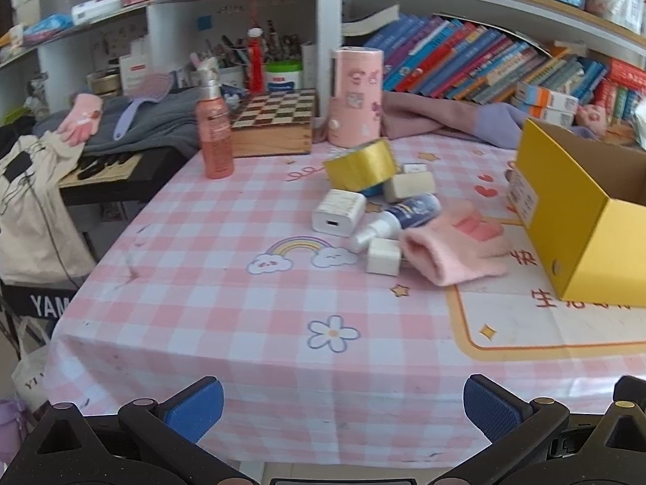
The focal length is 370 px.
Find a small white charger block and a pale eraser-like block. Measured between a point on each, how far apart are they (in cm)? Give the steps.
Small white charger block: pixel (337, 216), depth ~ 37.2 cm
Pale eraser-like block: pixel (406, 185), depth ~ 40.4 cm
Offset across the image ~ 8.8 cm
Depth offset = 40.4 - 37.2 = 3.2 cm
Distance = sqrt(offset across the image**2 + depth offset**2) = sqrt(8.8**2 + 3.2**2) = 9.4 cm
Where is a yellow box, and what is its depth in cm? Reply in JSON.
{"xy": [617, 232], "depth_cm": 25.7}
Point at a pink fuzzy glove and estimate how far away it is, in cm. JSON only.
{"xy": [80, 122], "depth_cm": 54.9}
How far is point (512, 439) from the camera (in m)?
0.074
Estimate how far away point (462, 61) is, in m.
0.668
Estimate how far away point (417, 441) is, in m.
0.329
